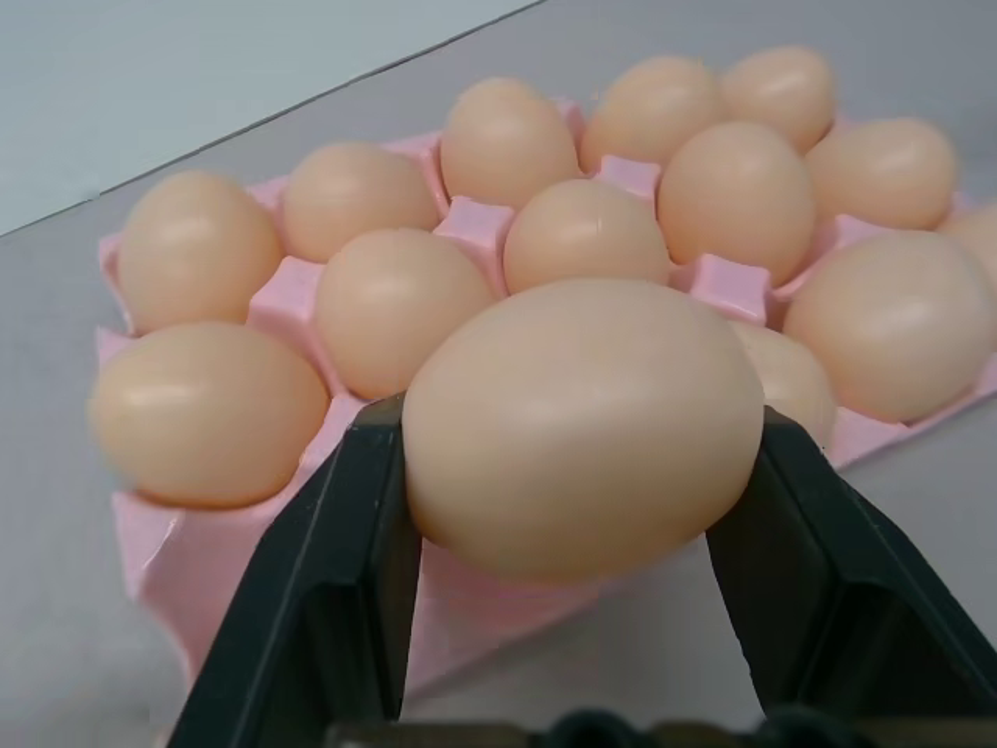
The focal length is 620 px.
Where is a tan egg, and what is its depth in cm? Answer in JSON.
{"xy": [206, 412], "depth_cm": 11.5}
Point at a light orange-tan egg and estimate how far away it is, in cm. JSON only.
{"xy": [198, 250], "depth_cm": 14.2}
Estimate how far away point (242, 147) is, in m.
0.232
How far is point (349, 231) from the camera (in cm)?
14.4
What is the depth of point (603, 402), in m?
0.068
